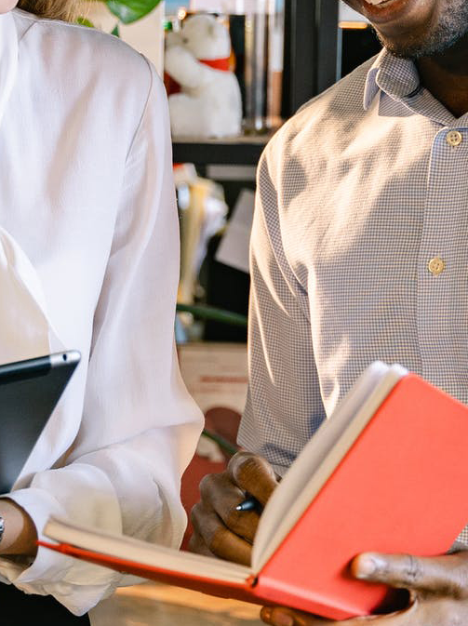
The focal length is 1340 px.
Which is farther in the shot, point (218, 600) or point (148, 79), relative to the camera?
point (218, 600)

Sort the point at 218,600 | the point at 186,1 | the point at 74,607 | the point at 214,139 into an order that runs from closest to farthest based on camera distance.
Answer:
the point at 74,607
the point at 214,139
the point at 218,600
the point at 186,1

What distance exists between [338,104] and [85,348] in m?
0.43

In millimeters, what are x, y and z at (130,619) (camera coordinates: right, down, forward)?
(-196, 578, 2581)

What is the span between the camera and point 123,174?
4.56 feet

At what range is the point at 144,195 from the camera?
1.40 m

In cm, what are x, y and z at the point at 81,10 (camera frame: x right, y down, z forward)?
(-24, -48, 208)

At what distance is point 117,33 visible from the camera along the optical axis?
2179 mm

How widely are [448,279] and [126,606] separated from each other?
4.96 feet

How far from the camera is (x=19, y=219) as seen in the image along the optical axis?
1.33 metres

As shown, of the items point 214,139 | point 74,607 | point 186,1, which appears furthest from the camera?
point 186,1

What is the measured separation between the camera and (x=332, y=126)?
1.53 meters

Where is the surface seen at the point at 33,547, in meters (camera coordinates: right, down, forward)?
(-0.19, 0.22, 1.26)

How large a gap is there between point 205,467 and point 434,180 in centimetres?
131

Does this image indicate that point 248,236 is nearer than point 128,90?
No

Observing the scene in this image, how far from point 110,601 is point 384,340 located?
4.89 feet

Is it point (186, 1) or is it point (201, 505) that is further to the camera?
point (186, 1)

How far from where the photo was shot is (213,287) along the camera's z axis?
295cm

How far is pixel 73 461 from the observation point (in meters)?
1.37

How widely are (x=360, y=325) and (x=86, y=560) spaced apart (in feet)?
1.63

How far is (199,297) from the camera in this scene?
3.17 meters

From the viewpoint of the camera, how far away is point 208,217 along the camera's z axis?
10.2ft

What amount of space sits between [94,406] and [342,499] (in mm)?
491
